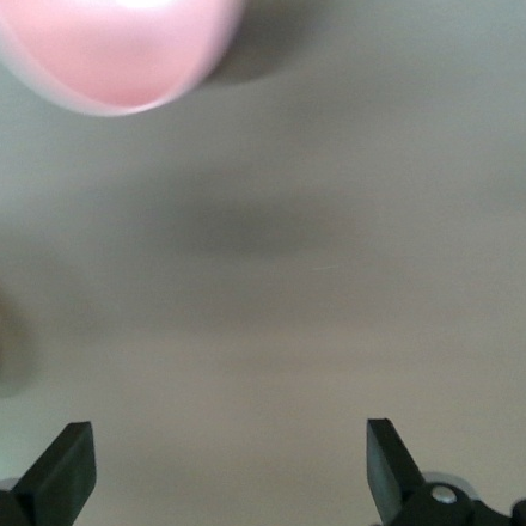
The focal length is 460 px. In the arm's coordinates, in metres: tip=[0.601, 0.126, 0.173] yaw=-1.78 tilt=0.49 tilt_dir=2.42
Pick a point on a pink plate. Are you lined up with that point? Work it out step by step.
Pink plate: at (108, 41)
Where the gripper would land: (310, 213)
Gap right in the image ≈ -0.123 m
Gap up in the image ≈ 0.107 m
Image right, in the arm's axes = (cos(yaw), sin(yaw)) = (cos(-1.78), sin(-1.78)) = (-0.208, -0.978)
Image up, in the arm's axes = (-sin(yaw), cos(yaw)) = (0.978, -0.208)
Move = gap right × image right + gap up × image up = -0.123 × (-0.208, -0.978) + 0.107 × (0.978, -0.208) = (0.130, 0.098) m
New position = tip + move = (0.601, 0.126) + (0.130, 0.098) = (0.731, 0.224) m
Length of the move = √(0.130² + 0.098²) = 0.163 m
Lined up (within 0.02 m)? 0.163 ≥ 0.02, so no
